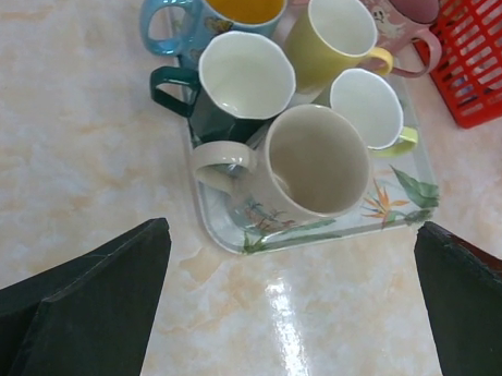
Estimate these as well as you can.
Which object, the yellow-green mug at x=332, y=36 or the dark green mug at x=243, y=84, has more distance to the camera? The more distant is the yellow-green mug.
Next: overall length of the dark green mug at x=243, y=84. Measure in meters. 0.114 m.
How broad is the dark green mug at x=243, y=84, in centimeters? About 7.8 cm.
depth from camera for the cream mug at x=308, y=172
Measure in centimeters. It's about 40.8 cm away.
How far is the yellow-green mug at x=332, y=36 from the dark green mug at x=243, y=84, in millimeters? I get 134 mm.
